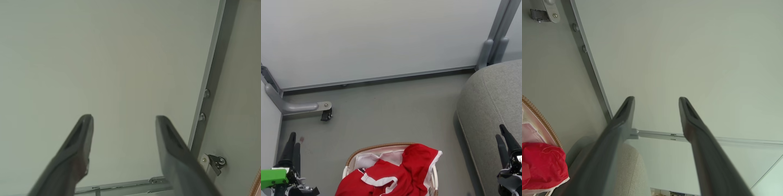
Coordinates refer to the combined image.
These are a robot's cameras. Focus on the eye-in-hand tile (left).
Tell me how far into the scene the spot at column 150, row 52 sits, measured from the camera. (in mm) ~644 millimeters.
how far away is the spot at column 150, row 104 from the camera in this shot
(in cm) ~73.4 centimeters.
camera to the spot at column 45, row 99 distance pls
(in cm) ~64.5 centimeters.
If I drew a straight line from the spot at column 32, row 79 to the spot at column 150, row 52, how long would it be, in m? ~0.380 meters.
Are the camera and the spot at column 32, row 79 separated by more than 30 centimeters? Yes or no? Yes.
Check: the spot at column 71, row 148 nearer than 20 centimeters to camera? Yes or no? Yes.
